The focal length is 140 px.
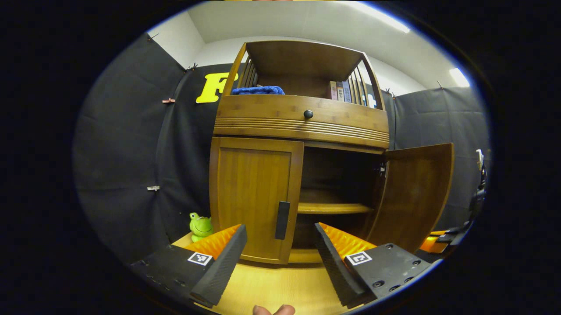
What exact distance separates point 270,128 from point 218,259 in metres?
0.373

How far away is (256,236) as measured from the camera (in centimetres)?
41.1

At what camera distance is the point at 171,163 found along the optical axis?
0.871 metres

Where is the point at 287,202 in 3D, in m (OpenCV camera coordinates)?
(0.021, 0.138, 0.380)

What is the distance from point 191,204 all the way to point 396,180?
4.104ft

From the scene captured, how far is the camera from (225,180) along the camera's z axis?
0.407 meters

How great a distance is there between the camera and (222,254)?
0.248ft

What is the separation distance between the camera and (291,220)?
0.396m

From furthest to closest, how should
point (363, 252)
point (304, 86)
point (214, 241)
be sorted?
point (304, 86)
point (214, 241)
point (363, 252)

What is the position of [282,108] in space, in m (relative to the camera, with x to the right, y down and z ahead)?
(0.008, -0.172, 0.389)

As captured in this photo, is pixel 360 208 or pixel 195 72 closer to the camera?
pixel 360 208

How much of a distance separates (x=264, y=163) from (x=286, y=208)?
15.9 cm

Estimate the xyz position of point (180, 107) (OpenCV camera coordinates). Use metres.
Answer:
(-0.832, -0.495, 0.880)

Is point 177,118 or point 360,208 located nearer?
point 360,208

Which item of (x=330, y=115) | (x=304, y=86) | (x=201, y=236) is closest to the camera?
(x=330, y=115)

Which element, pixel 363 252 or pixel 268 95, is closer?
pixel 363 252

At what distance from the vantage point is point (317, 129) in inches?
14.97

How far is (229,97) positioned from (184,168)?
811mm

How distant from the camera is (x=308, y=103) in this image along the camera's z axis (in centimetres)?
38.3

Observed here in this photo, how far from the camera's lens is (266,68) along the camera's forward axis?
0.727 meters

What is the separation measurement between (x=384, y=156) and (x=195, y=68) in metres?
1.622

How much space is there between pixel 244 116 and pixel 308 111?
0.189 m

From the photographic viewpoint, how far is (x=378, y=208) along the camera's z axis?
1.148 ft
